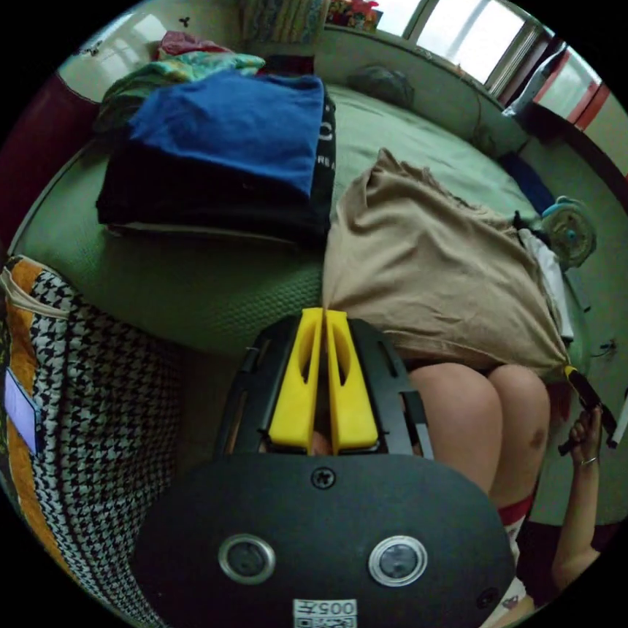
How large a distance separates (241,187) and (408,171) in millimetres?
481

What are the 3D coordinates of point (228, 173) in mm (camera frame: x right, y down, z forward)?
(-121, -194, 233)

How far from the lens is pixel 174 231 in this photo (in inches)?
10.53

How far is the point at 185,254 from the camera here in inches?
11.54

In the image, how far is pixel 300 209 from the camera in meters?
0.291

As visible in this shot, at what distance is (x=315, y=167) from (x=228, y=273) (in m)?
0.232

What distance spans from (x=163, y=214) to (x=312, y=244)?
0.230 metres

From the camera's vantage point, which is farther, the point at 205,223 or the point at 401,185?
the point at 401,185

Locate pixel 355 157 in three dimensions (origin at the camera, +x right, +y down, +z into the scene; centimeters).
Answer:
(10.3, -41.7, 44.7)

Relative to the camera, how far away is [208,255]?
30.2cm

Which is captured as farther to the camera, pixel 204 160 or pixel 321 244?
pixel 321 244

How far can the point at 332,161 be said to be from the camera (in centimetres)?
33.0

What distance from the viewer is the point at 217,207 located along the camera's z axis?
9.52 inches

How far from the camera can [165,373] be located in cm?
55.7

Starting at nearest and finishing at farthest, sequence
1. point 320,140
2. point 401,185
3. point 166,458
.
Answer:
point 320,140 < point 401,185 < point 166,458

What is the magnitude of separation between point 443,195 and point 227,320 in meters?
0.669

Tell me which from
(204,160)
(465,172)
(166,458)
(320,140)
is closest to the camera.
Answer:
(204,160)

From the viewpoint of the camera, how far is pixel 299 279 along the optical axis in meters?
0.323

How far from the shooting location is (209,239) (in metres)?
0.304

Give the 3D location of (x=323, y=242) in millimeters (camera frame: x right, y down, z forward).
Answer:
(14, -120, 330)

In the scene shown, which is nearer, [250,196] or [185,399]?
[250,196]

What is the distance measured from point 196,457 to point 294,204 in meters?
0.970

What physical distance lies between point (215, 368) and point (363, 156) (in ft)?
2.997
